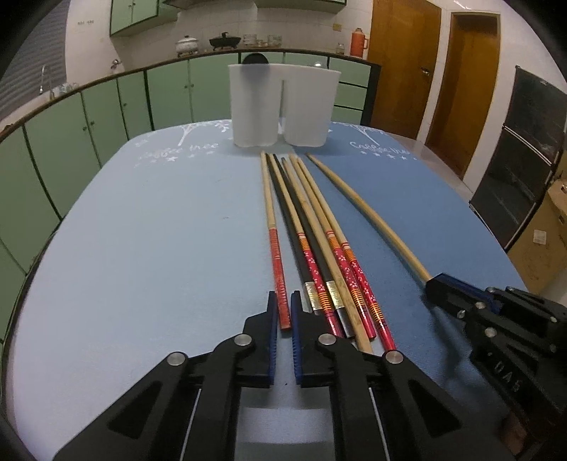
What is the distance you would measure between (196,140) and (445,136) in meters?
2.86

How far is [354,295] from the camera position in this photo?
13.2 centimetres

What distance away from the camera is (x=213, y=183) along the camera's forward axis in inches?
8.56

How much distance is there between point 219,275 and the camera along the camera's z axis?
142 millimetres

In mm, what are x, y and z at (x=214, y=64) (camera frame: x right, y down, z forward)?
(-583, -1498, 1323)

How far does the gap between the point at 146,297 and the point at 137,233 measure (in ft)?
0.23

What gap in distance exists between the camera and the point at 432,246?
174 millimetres

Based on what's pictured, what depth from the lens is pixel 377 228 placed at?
0.18 metres

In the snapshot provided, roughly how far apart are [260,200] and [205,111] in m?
1.98

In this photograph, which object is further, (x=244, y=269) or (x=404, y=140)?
(x=404, y=140)

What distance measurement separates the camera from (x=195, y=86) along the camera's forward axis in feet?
4.78

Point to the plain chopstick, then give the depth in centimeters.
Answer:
(365, 213), 19.8 centimeters

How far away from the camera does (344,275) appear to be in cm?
14.3

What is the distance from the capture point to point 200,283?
13.6 cm

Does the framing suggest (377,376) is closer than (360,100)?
Yes

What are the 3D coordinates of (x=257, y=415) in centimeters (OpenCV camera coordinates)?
(-1.3, 8.8, 8.4)

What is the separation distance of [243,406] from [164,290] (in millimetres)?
90

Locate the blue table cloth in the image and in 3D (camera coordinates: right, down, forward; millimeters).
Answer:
(141, 248), at (-116, 6, 152)

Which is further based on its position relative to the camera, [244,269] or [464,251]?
[464,251]
